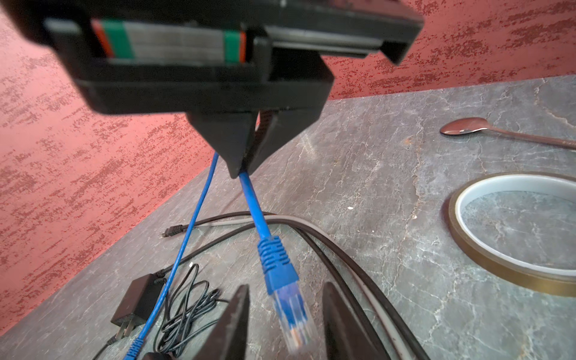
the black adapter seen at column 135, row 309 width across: 1.6 in
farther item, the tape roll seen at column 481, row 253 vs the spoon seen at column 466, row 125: The spoon
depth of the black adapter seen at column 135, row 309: 9.5 in
